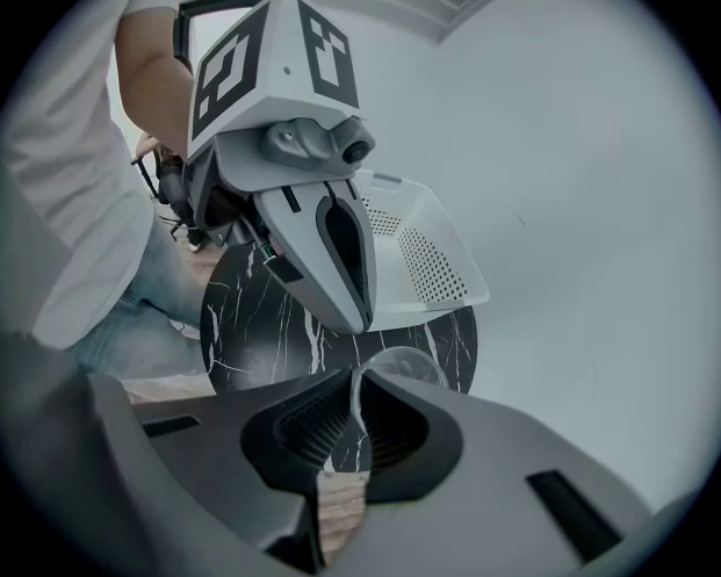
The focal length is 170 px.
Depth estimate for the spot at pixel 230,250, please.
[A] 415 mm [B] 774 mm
A
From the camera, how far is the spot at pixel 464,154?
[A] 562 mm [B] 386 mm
A
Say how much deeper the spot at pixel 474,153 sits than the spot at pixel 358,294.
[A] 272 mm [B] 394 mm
B
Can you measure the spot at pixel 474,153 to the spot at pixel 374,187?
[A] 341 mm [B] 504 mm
B
